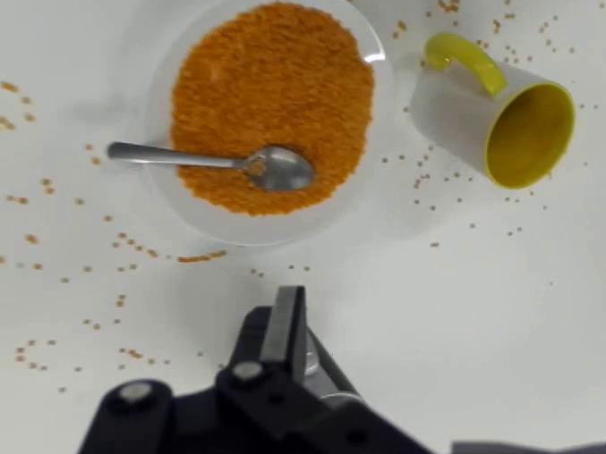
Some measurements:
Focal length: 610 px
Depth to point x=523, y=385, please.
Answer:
approximately 752 millimeters
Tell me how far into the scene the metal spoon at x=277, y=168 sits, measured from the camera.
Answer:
approximately 446 millimeters
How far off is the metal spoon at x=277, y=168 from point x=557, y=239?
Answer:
approximately 359 millimeters
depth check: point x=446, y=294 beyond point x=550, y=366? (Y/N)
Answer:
N
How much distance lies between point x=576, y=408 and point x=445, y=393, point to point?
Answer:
approximately 282 millimeters
